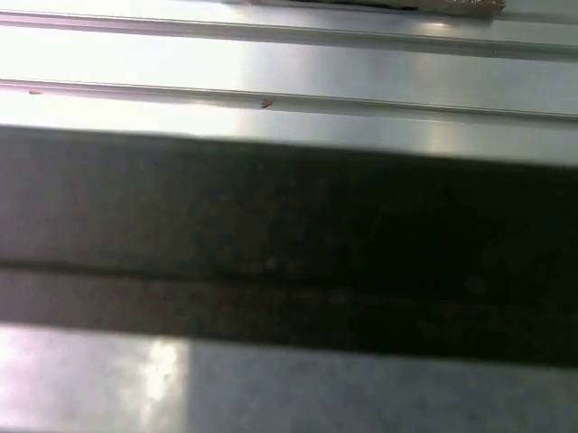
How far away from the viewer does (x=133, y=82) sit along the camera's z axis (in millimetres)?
204

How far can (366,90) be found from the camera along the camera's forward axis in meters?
0.203

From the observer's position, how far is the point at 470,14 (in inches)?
7.95

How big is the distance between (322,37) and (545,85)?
0.129 meters

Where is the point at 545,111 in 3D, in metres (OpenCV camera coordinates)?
(0.145, -0.061, 0.198)

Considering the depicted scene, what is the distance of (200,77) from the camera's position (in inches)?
8.03

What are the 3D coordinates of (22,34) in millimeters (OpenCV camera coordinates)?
(-154, -109, 207)

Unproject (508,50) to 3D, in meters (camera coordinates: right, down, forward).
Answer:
(0.128, -0.098, 0.205)

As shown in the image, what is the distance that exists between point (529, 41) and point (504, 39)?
0.014 m

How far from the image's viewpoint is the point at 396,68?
0.204m

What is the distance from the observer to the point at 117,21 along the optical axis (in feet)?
0.675

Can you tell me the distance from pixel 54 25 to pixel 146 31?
0.054m

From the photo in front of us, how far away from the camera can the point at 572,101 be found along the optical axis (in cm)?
19.8

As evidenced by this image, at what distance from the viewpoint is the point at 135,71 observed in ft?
0.670

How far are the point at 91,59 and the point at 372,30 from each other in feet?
0.533

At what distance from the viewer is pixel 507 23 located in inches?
8.01

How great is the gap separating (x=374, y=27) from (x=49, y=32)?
189 mm

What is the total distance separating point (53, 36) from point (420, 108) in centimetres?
21.6
